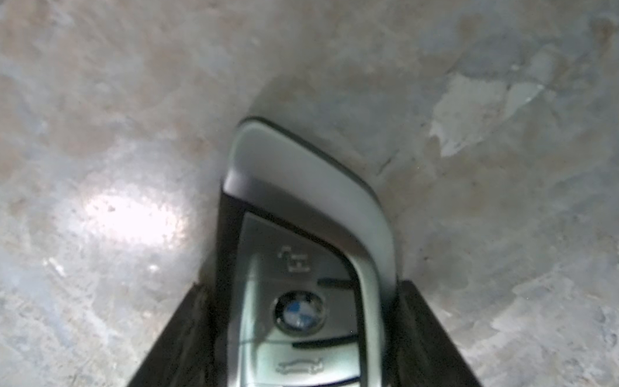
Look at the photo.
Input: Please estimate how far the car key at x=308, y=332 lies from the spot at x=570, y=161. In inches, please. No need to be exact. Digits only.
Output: 3
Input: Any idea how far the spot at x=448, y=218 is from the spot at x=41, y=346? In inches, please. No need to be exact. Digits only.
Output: 4
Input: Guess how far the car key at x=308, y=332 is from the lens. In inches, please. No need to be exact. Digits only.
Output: 4
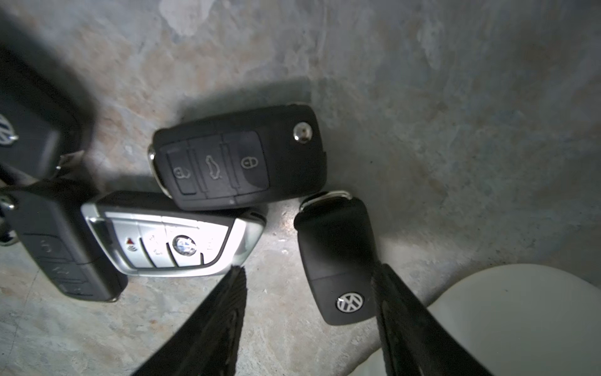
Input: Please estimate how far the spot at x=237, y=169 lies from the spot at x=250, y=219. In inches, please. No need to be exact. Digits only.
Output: 1
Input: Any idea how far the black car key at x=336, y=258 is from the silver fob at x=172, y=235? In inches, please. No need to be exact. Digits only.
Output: 3
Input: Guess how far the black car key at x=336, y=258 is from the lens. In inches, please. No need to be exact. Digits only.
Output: 4
